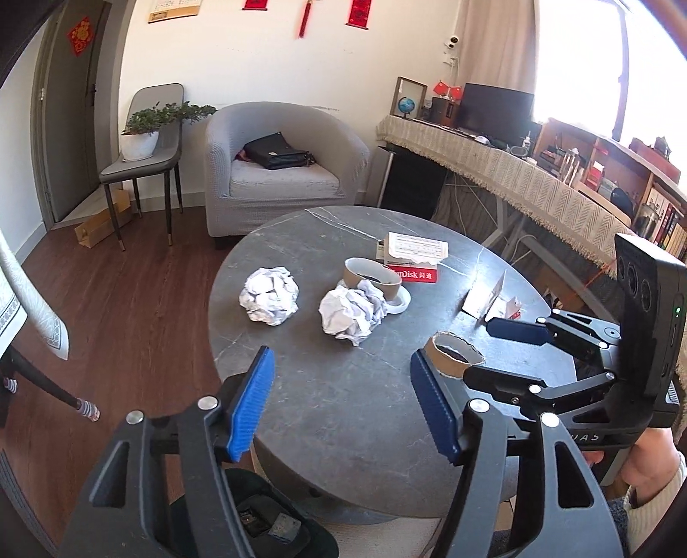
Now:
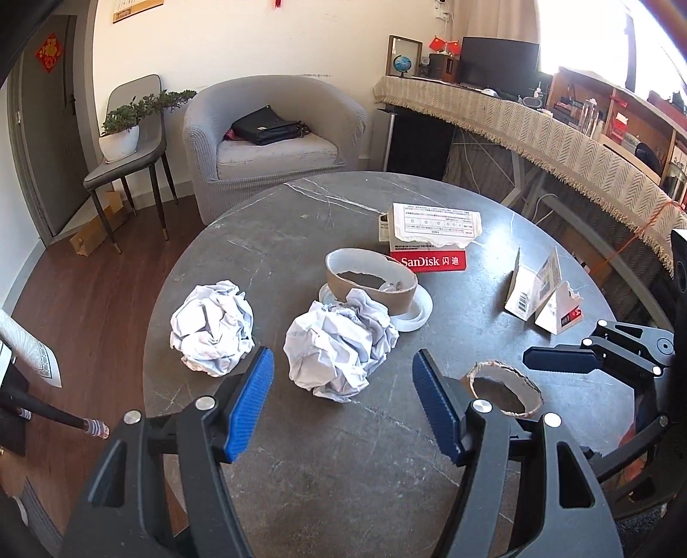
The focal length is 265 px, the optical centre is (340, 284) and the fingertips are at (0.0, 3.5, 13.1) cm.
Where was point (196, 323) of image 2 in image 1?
[266, 287]
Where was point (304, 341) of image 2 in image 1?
[335, 303]
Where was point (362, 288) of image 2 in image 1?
[368, 280]
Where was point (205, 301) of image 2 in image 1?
[272, 275]
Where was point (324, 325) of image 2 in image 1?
[347, 296]
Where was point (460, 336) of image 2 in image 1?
[428, 321]
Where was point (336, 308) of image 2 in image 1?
[352, 289]
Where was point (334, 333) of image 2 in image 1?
[352, 301]
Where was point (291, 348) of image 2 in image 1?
[325, 309]
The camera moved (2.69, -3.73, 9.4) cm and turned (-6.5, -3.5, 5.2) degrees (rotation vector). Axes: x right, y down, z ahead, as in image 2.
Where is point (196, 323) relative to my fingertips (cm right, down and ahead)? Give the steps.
In image 1: (266, 287)
Lens distortion: too large to triangulate
Depth ≈ 12.3 cm
Right of the camera ≈ -7.6 cm
Down from the camera ≈ 2.1 cm
From the fingertips = (right, down, depth) - fingertips = (-7.6, 2.1, 12.3) - (0.0, 3.5, 13.1) = (-7.6, -1.4, -0.8) cm
Is that point where the fingertips would close? no
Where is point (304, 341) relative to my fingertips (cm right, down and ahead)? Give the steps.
In image 1: (335, 303)
Lens distortion: small
With the camera's turn undone = (335, 303) rotated by (6.5, 3.5, -5.2) degrees = (352, 273)
Parallax in y = 273 - 341 = -68 px
Pixels from centre = 273 - 284 = -11 px
Depth = (focal length * move down - pixels from centre * move ahead) / parallax = (265 * (-3.73) - (-11) * 9.4) / (-68) = (-988.45 - (-103.4)) / (-68) = -885.05 / (-68) = 13.0 cm
Right of the camera = (x - centre x) * depth / focal length = (304 - 340) * 13.0 / 265 = -1.8 cm
Down from the camera = (y - centre y) * depth / focal length = (341 - 284) * 13.0 / 265 = 2.8 cm
From the fingertips = (right, down, depth) - fingertips = (-1.8, 2.8, 13.0) - (0.0, 3.5, 13.1) = (-1.8, -0.7, -0.1) cm
Is that point where the fingertips would close? yes
